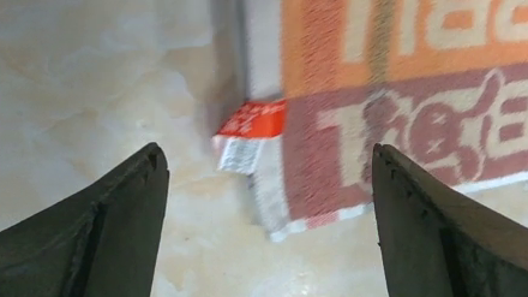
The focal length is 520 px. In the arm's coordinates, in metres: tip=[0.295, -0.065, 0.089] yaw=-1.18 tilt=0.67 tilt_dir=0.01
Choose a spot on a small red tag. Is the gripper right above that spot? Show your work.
Small red tag: pixel (258, 118)
Spot straight below the gripper: (218, 91)
Gap right in the picture ≈ 0.015 m
Gap up in the picture ≈ -0.011 m
Picture right, in the arm's axes = (cos(yaw), sin(yaw)) = (cos(-1.18), sin(-1.18)) = (0.381, -0.925)
Picture up, in the arm's axes = (-sin(yaw), cos(yaw)) = (0.925, 0.381)
Move = gap right × picture right + gap up × picture up = 0.015 × (0.381, -0.925) + (-0.011) × (0.925, 0.381) = (-0.004, -0.018) m
Goal = tip + move = (0.295, -0.065) + (-0.004, -0.018) = (0.291, -0.083) m
Distance to move = √((-0.004)² + (-0.018)²) = 0.018 m
Lined up (within 0.02 m)? 0.018 < 0.02, so yes
